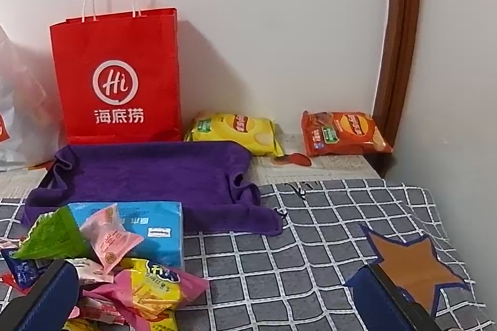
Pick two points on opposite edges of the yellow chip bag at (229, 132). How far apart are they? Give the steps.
Real span ≈ 16.7 cm
Edges: (192, 127), (275, 139)
Span in the image = √((275 - 192)² + (139 - 127)²) = 84 px
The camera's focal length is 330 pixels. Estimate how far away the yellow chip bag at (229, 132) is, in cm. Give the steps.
Distance = focal length × real span / span in the image = 330 × 16.7 / 84 = 65.6 cm
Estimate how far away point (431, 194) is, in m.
0.56
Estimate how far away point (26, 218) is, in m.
0.43
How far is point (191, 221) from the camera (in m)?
0.44
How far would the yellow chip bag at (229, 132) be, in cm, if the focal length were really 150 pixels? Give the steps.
Distance = focal length × real span / span in the image = 150 × 16.7 / 84 = 29.8 cm
